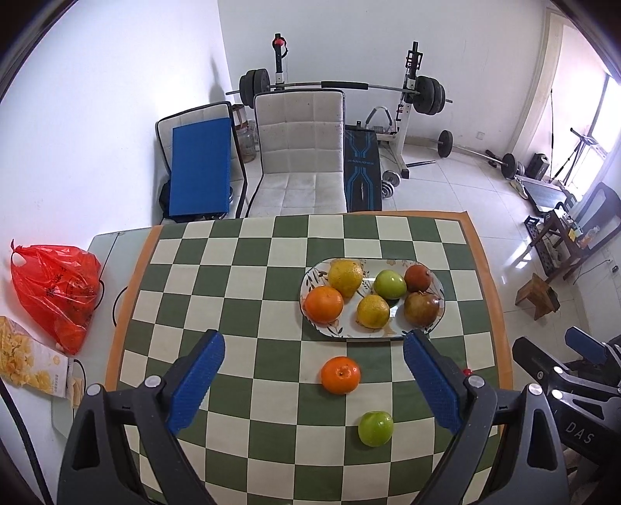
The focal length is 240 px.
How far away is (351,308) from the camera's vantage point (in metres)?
0.424

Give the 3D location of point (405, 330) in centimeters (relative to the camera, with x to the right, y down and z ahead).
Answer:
(16.5, 11.8, 38.6)

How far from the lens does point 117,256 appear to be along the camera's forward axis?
517mm

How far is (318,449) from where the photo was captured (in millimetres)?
299

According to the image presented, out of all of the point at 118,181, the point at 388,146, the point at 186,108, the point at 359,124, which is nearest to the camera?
the point at 118,181

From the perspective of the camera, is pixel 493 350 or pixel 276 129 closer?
pixel 493 350

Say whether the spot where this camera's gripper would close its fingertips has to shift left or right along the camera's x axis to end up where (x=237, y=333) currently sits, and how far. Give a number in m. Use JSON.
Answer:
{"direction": "left", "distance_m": 0.139}

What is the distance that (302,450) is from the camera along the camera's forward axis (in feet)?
0.980

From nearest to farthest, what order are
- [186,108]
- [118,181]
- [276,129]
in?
[118,181] → [276,129] → [186,108]

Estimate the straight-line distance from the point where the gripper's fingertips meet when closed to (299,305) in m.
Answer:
0.312

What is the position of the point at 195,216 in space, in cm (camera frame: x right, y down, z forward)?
(-52.4, -21.3, 96.2)

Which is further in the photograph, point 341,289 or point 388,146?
point 388,146

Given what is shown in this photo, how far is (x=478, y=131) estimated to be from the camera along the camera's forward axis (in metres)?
1.771

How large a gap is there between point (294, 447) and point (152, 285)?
45.9 centimetres

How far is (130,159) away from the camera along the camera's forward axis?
72.3 cm

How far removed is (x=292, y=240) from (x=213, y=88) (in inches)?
65.41

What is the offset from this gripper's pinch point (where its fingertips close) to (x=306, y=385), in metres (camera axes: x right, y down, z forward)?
(-0.010, 0.168, 0.230)

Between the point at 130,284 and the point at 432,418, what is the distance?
0.720 meters

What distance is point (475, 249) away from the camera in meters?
0.492

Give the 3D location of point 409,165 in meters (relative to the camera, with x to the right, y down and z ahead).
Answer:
(0.850, -0.863, 1.837)

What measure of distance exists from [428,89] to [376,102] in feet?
1.929

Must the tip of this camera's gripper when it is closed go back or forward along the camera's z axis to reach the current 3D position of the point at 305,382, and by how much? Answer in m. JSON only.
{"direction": "forward", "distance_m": 0.233}

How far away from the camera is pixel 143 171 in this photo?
829 mm

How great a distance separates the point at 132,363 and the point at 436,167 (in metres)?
2.408

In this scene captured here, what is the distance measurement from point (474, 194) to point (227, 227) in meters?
2.062

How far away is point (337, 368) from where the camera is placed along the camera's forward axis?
0.334m

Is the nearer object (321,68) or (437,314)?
(437,314)
